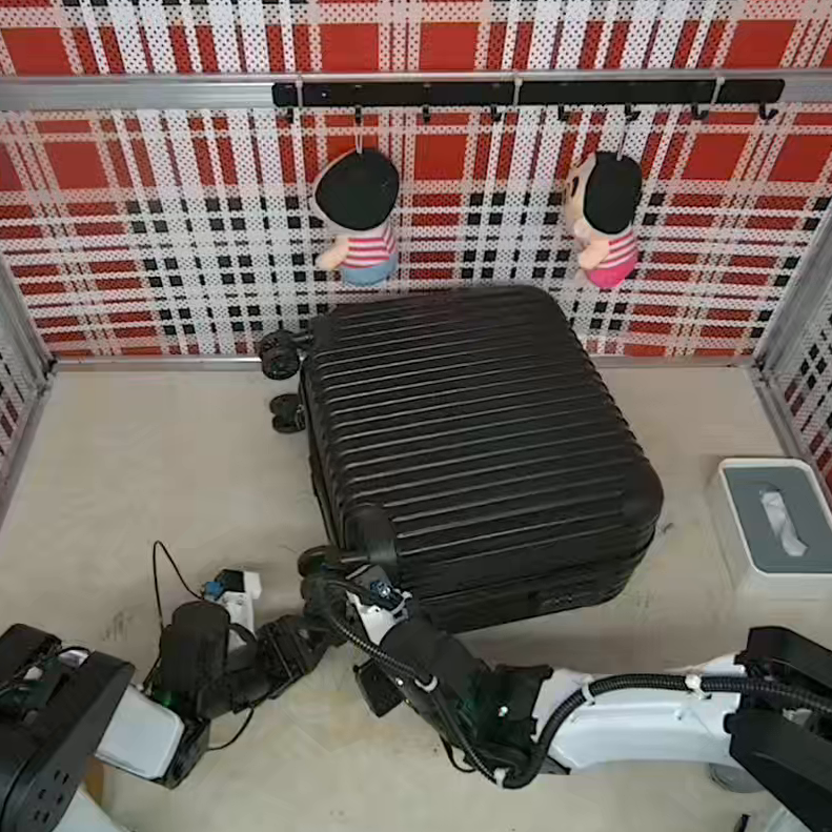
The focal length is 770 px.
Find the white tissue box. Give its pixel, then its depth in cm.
(777, 527), 97.9 cm
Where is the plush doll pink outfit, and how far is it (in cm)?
(604, 191), 96.3 cm
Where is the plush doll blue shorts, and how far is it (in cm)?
(354, 189), 94.1 cm
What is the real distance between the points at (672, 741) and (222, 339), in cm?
96.1
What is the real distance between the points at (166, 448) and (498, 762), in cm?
68.6
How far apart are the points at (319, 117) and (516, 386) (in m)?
0.423
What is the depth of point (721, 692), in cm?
49.7
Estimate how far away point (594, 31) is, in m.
0.884
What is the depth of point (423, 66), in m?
0.912
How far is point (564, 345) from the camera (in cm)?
98.4
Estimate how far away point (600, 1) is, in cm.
85.9
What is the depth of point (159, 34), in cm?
88.2
